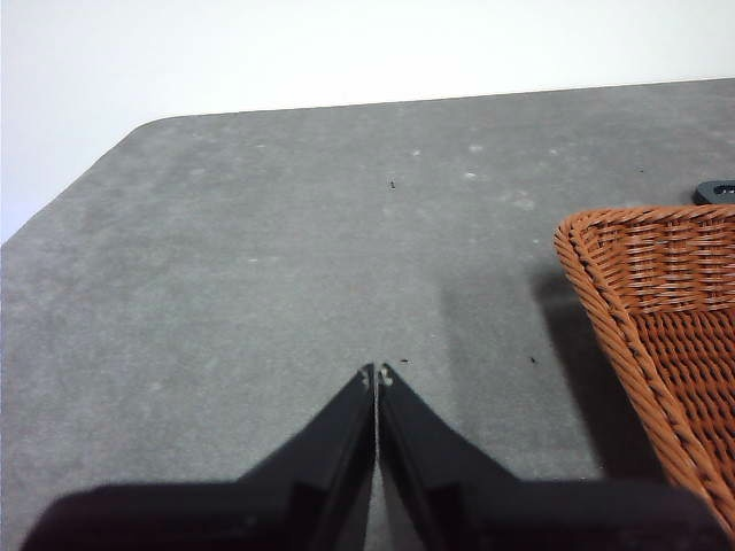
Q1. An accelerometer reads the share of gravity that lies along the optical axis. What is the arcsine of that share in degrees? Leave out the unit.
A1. 34

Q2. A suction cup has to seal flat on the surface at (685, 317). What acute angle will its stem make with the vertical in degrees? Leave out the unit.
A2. 8

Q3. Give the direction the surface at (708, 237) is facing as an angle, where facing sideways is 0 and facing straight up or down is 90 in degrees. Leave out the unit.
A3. 21

